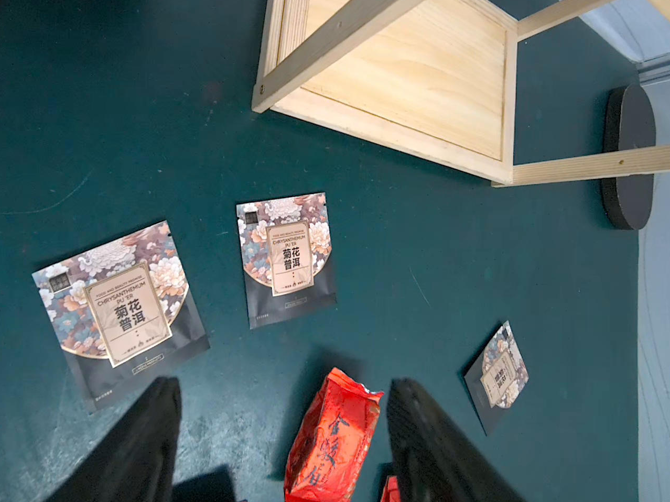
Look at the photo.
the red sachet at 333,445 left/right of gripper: Right.
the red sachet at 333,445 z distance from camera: 0.258 metres.
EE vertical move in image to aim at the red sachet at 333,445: Down.
